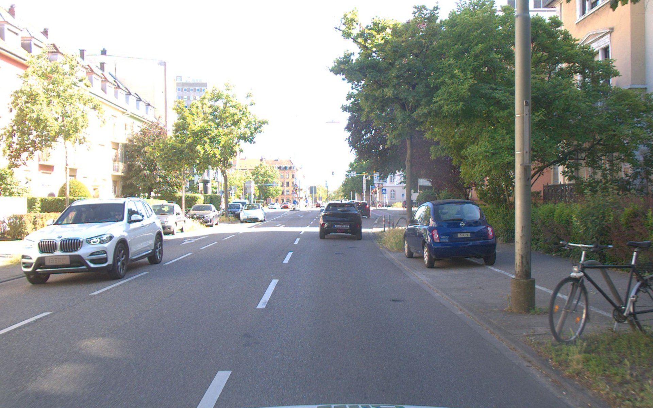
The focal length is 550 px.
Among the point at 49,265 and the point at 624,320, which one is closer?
the point at 624,320

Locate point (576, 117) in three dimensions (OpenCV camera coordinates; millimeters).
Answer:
(7693, -2495, 17229)

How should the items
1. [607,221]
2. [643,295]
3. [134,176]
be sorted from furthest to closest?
[134,176] → [607,221] → [643,295]

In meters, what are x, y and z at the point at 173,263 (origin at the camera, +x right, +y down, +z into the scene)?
(-4.06, 1.54, 14.12)

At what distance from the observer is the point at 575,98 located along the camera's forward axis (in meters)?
16.1

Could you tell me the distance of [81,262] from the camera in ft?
36.1

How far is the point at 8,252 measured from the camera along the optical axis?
18.0 m

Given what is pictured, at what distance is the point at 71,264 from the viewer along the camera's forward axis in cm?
1091

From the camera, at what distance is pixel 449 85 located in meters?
16.9

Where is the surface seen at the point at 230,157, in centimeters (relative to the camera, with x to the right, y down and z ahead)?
(-831, -334, 4486)

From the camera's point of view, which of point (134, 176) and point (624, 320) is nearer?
point (624, 320)

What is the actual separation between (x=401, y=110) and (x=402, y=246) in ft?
14.1

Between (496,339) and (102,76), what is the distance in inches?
2026

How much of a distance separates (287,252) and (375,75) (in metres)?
6.11

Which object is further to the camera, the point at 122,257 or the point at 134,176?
the point at 134,176

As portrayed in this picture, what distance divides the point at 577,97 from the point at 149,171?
1723 inches

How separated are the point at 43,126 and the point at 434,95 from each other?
12167mm

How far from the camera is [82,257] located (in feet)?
35.8

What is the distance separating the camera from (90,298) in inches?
353

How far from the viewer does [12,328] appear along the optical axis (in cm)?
688

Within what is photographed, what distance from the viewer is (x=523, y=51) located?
7.78 meters

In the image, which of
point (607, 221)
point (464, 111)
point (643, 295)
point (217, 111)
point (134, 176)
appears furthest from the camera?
point (134, 176)

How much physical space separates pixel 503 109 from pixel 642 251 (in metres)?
12.0
